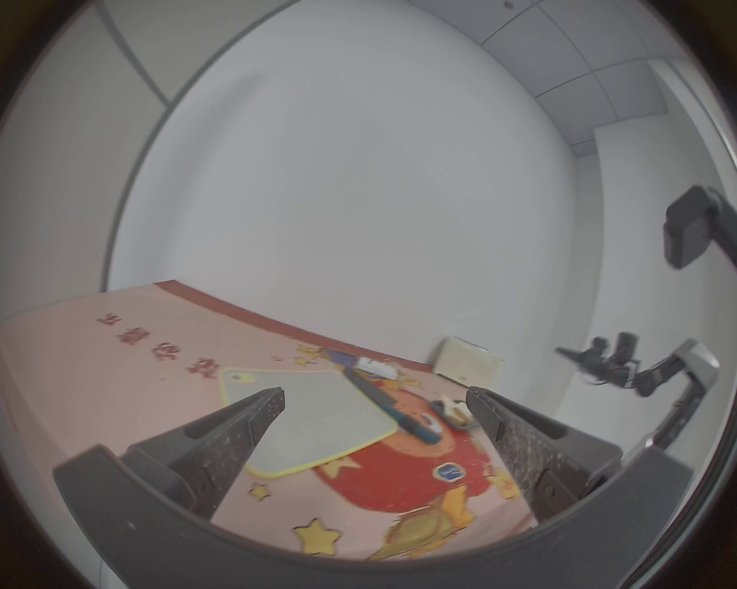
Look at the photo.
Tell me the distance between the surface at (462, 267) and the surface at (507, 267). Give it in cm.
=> About 25.4 cm.
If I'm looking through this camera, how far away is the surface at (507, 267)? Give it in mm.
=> About 782 mm.
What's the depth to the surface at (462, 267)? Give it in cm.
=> About 74.3 cm.
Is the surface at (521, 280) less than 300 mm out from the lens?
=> No.
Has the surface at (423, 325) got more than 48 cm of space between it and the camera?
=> Yes.
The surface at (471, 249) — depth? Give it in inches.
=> About 29.4 in.
